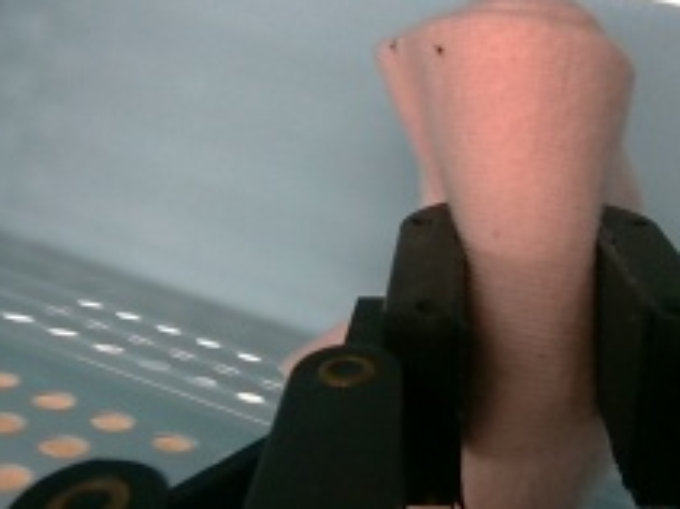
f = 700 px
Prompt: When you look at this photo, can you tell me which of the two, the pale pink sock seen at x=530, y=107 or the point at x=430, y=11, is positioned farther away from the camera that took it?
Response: The point at x=430, y=11, by depth.

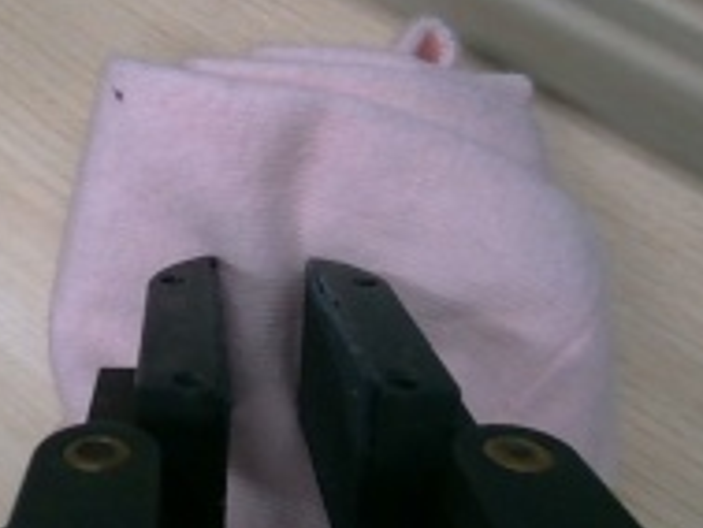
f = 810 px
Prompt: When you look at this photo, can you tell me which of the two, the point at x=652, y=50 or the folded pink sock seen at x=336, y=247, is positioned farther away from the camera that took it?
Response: The point at x=652, y=50, by depth.

